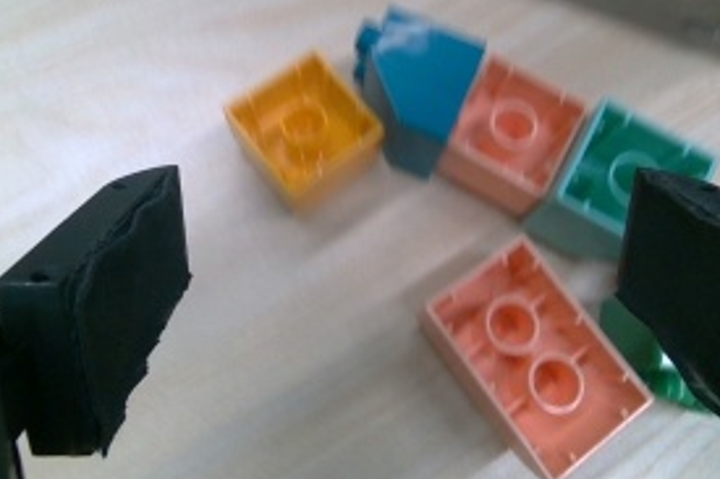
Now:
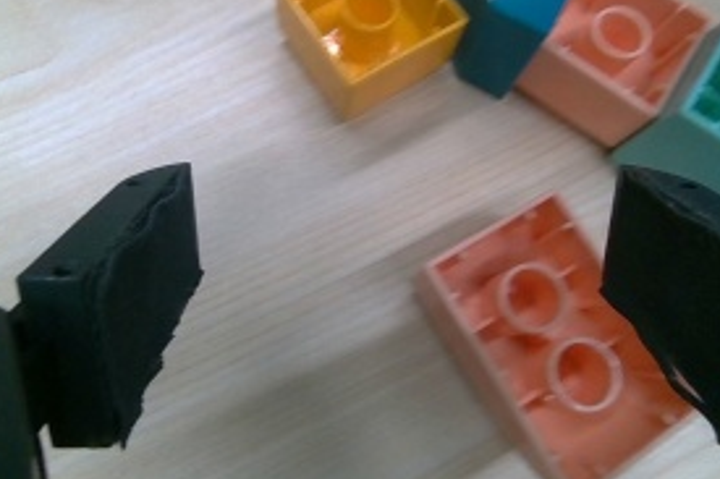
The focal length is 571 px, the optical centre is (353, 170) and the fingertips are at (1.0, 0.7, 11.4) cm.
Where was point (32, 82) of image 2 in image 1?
[32, 201]
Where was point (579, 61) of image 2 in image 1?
[479, 154]
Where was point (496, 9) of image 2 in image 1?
[403, 118]
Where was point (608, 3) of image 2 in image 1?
[504, 99]
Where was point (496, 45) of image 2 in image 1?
[411, 143]
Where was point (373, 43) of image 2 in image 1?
[309, 149]
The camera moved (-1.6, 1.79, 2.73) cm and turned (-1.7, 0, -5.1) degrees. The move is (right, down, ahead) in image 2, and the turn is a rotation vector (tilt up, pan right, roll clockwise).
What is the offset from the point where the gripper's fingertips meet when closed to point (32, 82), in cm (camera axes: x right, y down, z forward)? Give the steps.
In image 1: (32, 201)
Lens distortion: small
Without the rotation = (32, 201) rotated by (1.7, 0, 5.1) degrees = (31, 155)
Shift in y = 155 − 82 = 73 px
Pixels from centre = 155 − 170 = -15 px
Depth = (focal length × move down − pixels from centre × move ahead) ÷ shift = (571 × 1.79 − (-15) × 2.73) ÷ 73 = (1022.09 − (-40.95)) ÷ 73 = 1063.04 ÷ 73 = 14.6 cm
Right of the camera = (x − centre x) × depth ÷ focal length = (32 − 353) × 14.6 ÷ 571 = -8.2 cm
Down from the camera = (y − centre y) × depth ÷ focal length = (82 − 170) × 14.6 ÷ 571 = -2.3 cm
From the fingertips = (right, down, depth) − fingertips = (-8.2, -2.3, 14.6) − (1.0, 0.7, 11.4) = (-9.2, -3.0, 3.2) cm
Would closing now pinch that exact spot? no
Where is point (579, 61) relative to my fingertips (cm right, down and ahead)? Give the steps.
In image 1: (479, 154)
Lens distortion: small
Without the rotation = (479, 154) rotated by (1.7, 0, 5.1) degrees = (481, 148)
Shift in x = 481 − 579 = -98 px
Pixels from centre = 481 − 353 = 128 px
Depth = (focal length × move right − pixels from centre × move ahead) ÷ shift = (571 × (-1.6) − 128 × 2.73) ÷ (-98) = (-913.6 − 349.44) ÷ (-98) = -1263.04 ÷ (-98) = 12.9 cm
Right of the camera = (x − centre x) × depth ÷ focal length = (579 − 353) × 12.9 ÷ 571 = 5.1 cm
Down from the camera = (y − centre y) × depth ÷ focal length = (61 − 170) × 12.9 ÷ 571 = -2.5 cm
From the fingertips = (right, down, depth) − fingertips = (5.1, -2.5, 12.9) − (1.0, 0.7, 11.4) = (4.1, -3.2, 1.5) cm
Would closing now pinch that exact spot? no
